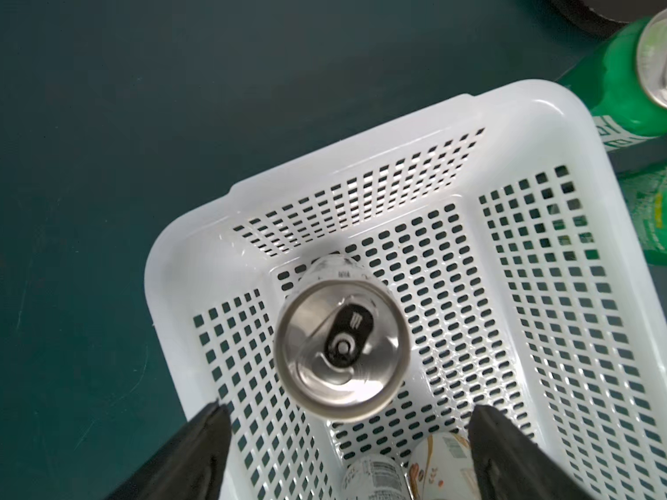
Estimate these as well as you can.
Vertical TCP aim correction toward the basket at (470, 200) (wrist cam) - Up.
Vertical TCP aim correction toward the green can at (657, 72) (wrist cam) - Up.
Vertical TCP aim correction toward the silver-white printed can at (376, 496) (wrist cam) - Down.
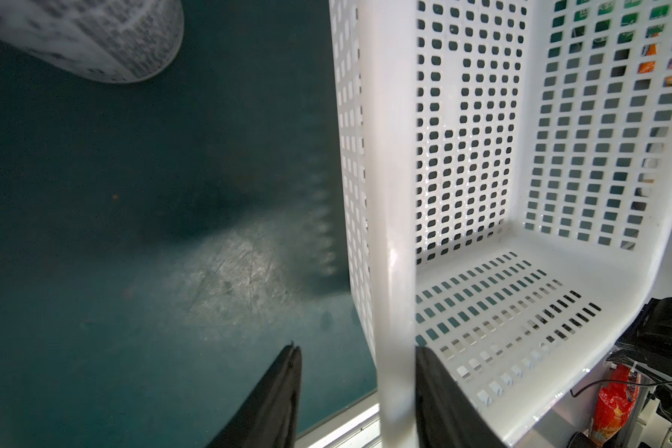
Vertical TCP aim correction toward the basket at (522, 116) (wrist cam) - Up.
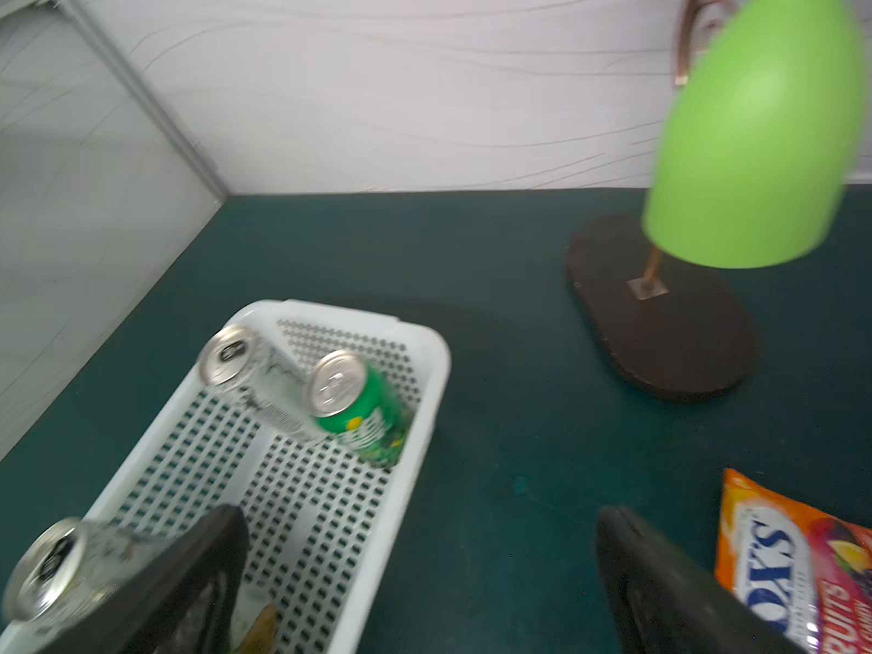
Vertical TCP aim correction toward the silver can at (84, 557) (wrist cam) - Down.
